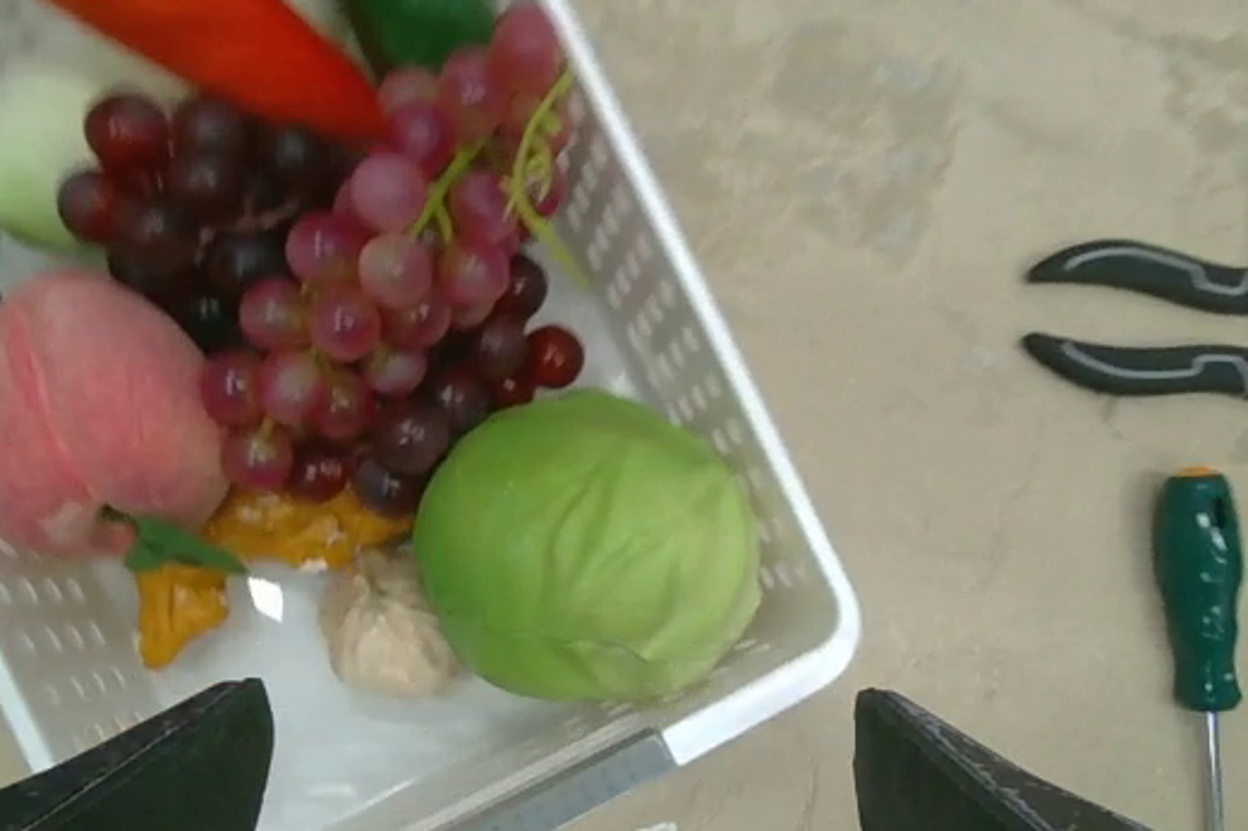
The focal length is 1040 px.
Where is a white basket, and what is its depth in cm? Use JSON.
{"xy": [516, 803], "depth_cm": 27.2}
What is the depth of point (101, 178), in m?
0.26
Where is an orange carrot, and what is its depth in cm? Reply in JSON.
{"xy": [204, 13], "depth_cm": 25.7}
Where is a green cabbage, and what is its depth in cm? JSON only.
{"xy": [588, 542], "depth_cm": 25.8}
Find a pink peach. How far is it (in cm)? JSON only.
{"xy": [61, 413], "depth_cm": 25.0}
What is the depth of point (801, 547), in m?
0.29
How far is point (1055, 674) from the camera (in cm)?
37.9
